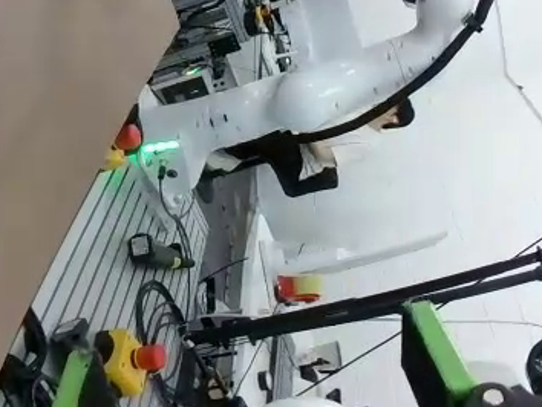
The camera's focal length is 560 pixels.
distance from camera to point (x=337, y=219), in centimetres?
386.4 cm.

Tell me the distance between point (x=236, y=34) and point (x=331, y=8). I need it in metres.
0.546 m.

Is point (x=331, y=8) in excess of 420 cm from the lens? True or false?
False.

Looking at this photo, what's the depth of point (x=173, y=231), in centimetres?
117.6 cm.

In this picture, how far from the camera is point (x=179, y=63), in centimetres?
311.4 cm.

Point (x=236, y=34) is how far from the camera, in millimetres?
2695 mm.

